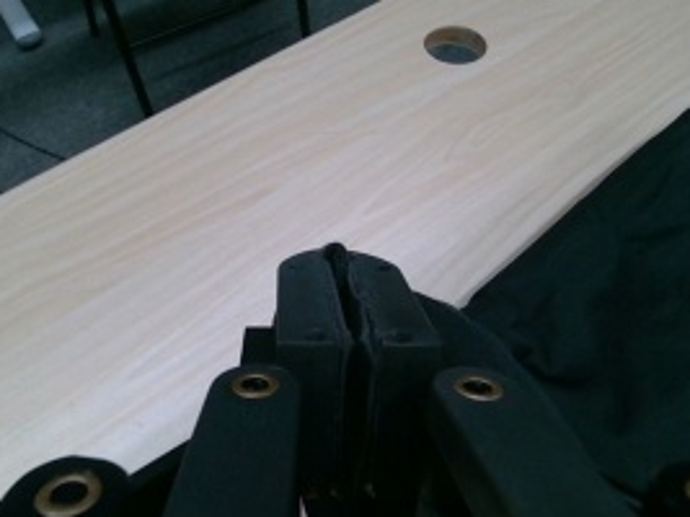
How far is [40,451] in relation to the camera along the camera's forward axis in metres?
0.277

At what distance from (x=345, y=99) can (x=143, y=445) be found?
0.932 feet

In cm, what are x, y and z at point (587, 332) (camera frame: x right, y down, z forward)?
(13.3, 4.1, 32.5)

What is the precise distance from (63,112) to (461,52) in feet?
3.831

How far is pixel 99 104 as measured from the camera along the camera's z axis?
1.331m

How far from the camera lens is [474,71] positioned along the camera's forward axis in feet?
1.481

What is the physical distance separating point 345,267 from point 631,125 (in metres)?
0.382

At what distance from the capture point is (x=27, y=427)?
0.931ft

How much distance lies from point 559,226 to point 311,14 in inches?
53.82

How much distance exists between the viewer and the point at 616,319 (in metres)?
0.330

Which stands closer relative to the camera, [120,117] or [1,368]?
[1,368]

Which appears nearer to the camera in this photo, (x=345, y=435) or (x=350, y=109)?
(x=345, y=435)

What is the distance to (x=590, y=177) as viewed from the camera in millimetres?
394

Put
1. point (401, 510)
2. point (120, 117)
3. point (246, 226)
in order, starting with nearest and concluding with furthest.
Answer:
point (401, 510), point (246, 226), point (120, 117)

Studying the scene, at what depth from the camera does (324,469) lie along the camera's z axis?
85 millimetres

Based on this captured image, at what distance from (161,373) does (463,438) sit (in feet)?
0.884

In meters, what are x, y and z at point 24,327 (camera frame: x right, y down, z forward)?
(-0.192, 0.041, 0.316)

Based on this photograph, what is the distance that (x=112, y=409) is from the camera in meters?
0.291

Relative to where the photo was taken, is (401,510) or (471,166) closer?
(401,510)

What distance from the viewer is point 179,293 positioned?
33.3cm

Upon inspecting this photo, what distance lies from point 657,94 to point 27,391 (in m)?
0.475

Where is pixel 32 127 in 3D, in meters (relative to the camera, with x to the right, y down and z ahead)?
(-0.752, -0.315, 1.282)

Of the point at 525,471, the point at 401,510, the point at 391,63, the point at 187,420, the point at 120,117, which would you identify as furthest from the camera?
the point at 120,117
